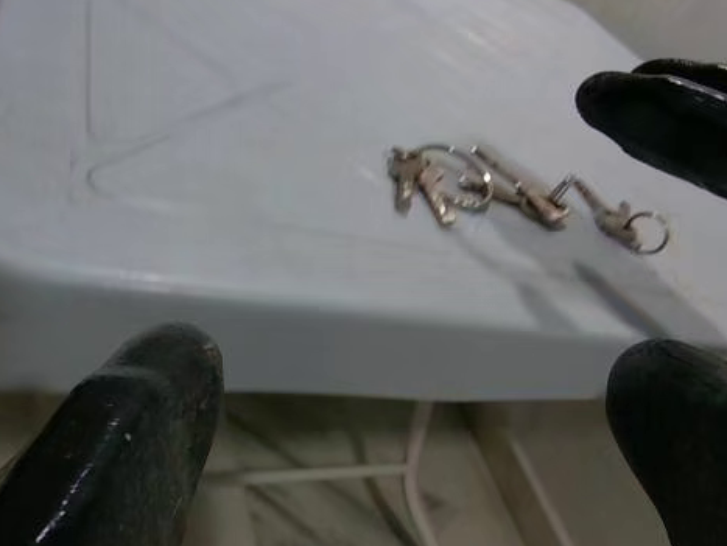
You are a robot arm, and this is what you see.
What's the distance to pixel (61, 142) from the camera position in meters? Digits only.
0.195

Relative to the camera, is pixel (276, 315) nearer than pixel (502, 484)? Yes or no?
yes

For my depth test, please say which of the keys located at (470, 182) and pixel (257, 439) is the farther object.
pixel (257, 439)

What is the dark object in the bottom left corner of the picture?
A black gripper finger

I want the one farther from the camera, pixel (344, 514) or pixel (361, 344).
pixel (344, 514)

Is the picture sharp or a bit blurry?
A bit blurry

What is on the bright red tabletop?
The tabletop is not red but white or pale grey, and a bunch of metal items with rings lies on it.

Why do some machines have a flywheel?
A flywheel stores rotational energy and helps keep the machine's speed steady.

